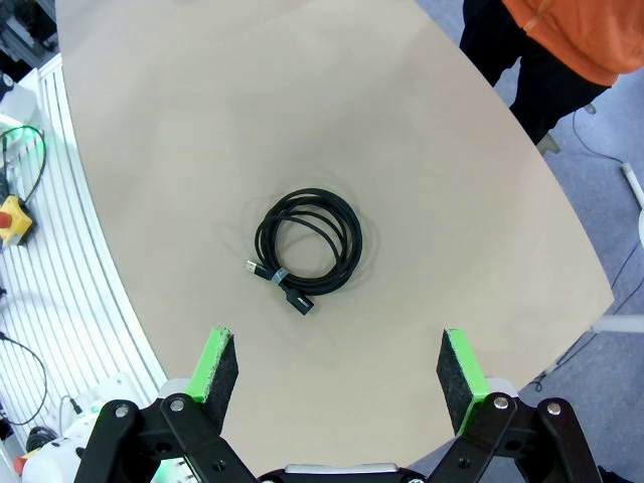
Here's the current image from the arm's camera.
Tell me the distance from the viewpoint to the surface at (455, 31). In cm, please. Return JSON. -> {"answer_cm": 148.9}
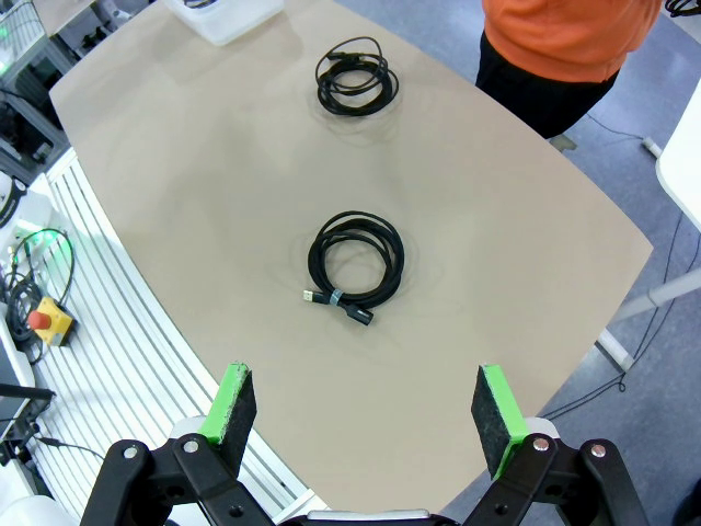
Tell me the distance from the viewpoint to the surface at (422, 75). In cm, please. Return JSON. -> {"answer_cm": 61.5}
